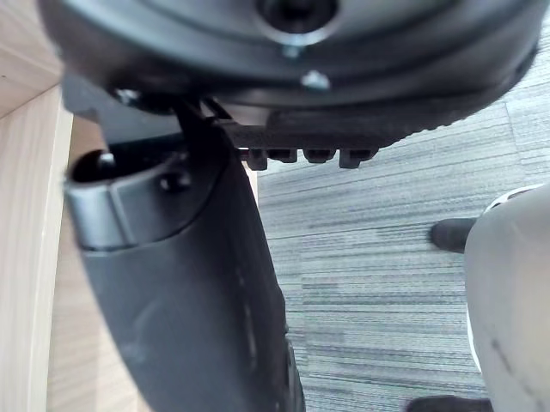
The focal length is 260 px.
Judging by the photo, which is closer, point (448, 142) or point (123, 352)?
point (123, 352)

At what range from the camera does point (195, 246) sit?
0.043 m

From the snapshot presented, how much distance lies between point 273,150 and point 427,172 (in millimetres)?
560

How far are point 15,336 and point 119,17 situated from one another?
1.333 feet

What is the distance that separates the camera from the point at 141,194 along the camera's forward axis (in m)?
0.038

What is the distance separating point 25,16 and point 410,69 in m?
0.387

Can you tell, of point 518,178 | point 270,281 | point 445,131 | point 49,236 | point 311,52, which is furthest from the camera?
point 445,131

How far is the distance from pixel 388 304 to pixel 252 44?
0.612 m

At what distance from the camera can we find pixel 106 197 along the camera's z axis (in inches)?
1.46

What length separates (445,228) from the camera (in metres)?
0.517

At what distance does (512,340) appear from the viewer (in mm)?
69

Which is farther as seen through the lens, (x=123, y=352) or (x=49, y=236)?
(x=49, y=236)

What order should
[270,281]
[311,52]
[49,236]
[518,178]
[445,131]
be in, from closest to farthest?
1. [311,52]
2. [270,281]
3. [49,236]
4. [518,178]
5. [445,131]

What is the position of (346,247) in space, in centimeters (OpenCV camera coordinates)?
(16.0, 8.8, 61.5)

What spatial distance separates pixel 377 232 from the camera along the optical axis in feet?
1.927

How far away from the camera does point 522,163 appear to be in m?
0.479

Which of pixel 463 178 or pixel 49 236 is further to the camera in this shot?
pixel 463 178

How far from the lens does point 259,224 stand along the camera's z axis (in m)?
0.065

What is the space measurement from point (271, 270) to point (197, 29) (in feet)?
0.182

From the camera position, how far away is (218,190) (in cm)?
4.8

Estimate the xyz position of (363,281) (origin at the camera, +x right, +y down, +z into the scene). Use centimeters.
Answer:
(19.1, 16.0, 58.6)

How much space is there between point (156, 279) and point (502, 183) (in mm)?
639

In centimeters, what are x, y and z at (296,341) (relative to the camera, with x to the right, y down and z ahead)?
(4.2, 32.4, 64.1)
